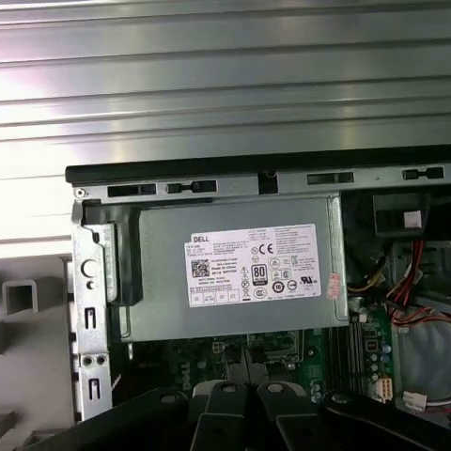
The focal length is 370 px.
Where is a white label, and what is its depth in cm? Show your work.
Location: (250, 265)
Opposite edges: (186, 271), (318, 260)
Apparent size = √((318 − 186)² + (271 − 260)²) = 132 px
Actual size ≈ 7.7 cm
Depth = focal length × actual size ÷ apparent size = 370 × 7.7 ÷ 132 = 21.6 cm
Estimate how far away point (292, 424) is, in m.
0.10
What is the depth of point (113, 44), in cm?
37.5
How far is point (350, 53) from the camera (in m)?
0.38
